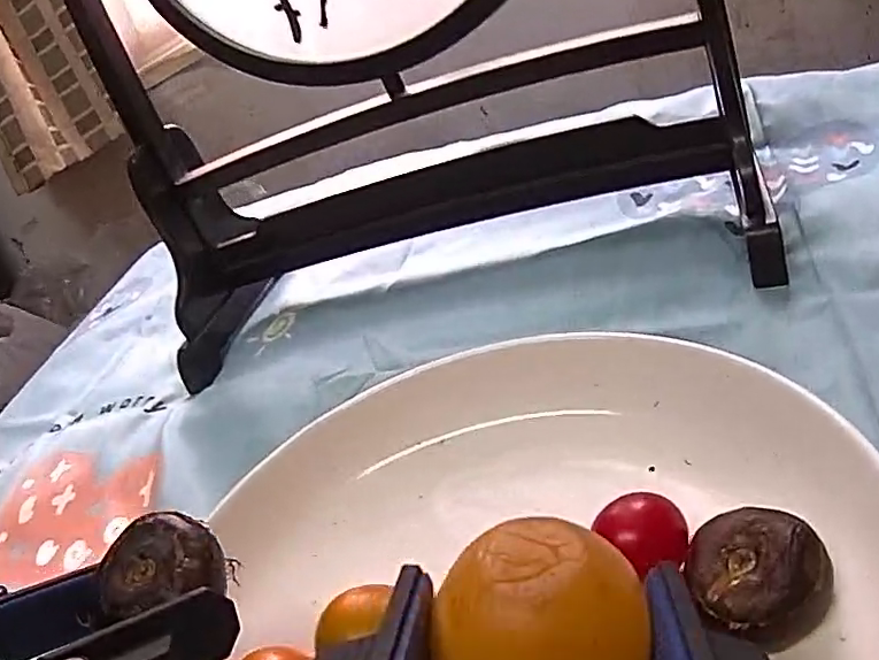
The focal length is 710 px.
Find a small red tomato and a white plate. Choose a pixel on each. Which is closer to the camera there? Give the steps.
Small red tomato: pixel (640, 524), depth: about 19.7 cm
White plate: pixel (556, 426), depth: about 26.4 cm
Compare the depths: 19.7 < 26.4
Closer to the camera: small red tomato
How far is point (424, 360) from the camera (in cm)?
33.5
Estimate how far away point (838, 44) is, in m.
0.815
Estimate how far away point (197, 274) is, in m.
0.416
